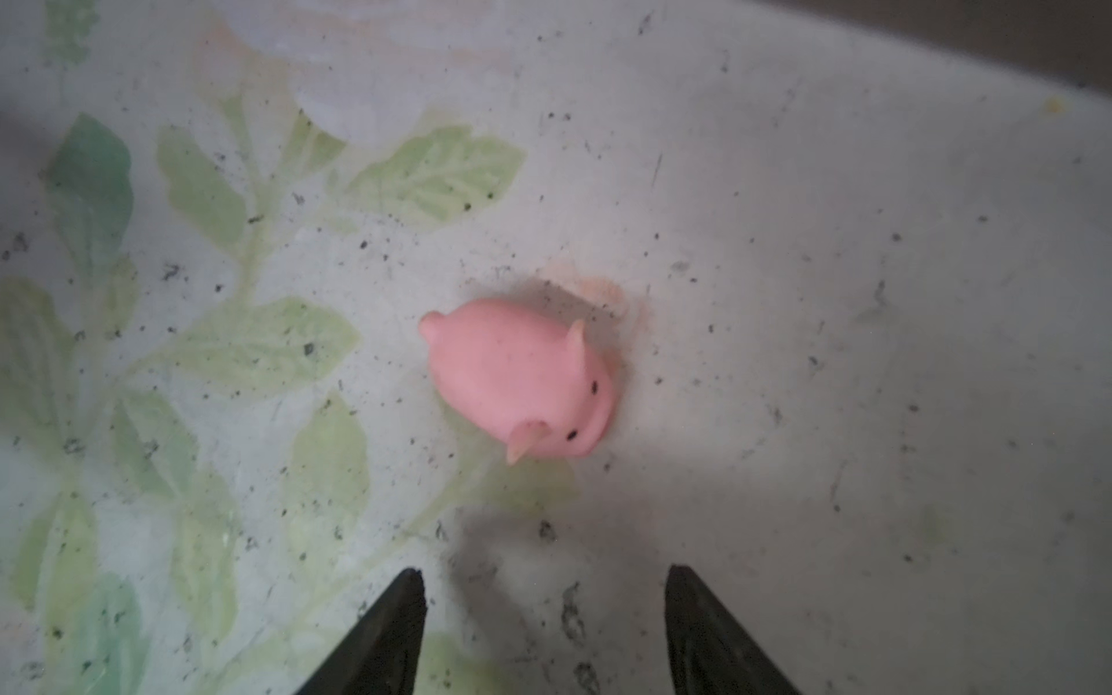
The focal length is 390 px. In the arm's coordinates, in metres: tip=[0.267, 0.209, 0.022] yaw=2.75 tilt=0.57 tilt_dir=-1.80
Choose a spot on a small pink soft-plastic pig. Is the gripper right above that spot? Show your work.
Small pink soft-plastic pig: at (519, 372)
Where the gripper would land: (545, 569)
Error right in the picture ≈ -0.004 m
Error up in the picture ≈ 0.048 m
Picture right, in the arm's axes = (cos(yaw), sin(yaw)) = (cos(2.75), sin(2.75)) = (-0.924, 0.382)
Picture up, in the arm's axes = (-sin(yaw), cos(yaw)) = (-0.382, -0.924)
Move = error right × picture right + error up × picture up = -0.004 × (-0.924, 0.382) + 0.048 × (-0.382, -0.924) = (-0.015, -0.046) m
Goal = tip + move = (0.267, 0.209) + (-0.015, -0.046) = (0.252, 0.163) m
Length of the move = √((-0.015)² + (-0.046)²) = 0.048 m
Lined up (within 0.02 m)? 0.048 ≥ 0.02, so no
